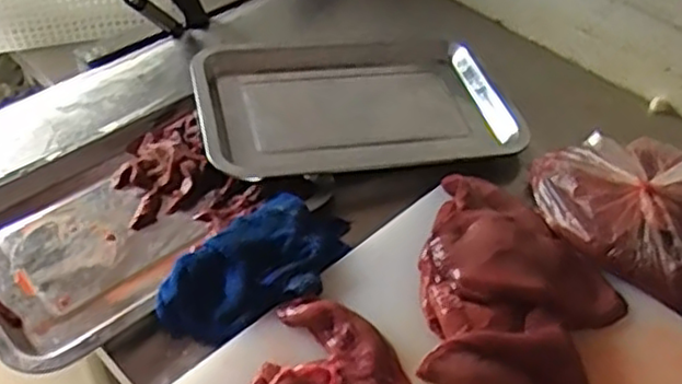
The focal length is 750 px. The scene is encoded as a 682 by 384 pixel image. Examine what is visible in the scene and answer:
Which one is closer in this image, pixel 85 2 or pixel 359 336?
pixel 359 336

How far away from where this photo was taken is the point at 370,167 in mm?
677

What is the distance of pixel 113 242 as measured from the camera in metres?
0.628

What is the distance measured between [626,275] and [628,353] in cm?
6.9

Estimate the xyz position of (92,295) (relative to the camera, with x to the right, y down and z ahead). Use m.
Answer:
(-0.197, 0.082, 0.591)

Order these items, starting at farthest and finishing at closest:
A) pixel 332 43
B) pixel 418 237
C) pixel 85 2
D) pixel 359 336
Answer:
pixel 85 2 > pixel 332 43 > pixel 418 237 > pixel 359 336

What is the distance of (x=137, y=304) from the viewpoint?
1.915 ft

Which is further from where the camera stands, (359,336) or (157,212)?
(157,212)

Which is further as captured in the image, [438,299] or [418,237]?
[418,237]

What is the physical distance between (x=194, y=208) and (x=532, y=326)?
306 millimetres

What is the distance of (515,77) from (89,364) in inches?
38.37

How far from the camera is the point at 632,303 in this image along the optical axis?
581 mm

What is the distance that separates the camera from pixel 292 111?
74.4 centimetres

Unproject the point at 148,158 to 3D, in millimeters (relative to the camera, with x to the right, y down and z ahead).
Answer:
(-177, -31, 687)

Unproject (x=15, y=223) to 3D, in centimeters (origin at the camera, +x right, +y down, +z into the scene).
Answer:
(-27.8, 2.7, 63.9)

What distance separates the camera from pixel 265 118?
0.725 m

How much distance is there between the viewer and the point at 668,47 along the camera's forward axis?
30.18 inches

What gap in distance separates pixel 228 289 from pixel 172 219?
0.118 m

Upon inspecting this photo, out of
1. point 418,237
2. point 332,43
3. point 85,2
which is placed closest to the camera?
point 418,237

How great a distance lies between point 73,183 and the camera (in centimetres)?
67.5

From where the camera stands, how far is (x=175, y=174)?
0.673 m

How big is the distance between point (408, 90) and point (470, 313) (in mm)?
313

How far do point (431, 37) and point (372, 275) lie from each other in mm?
356
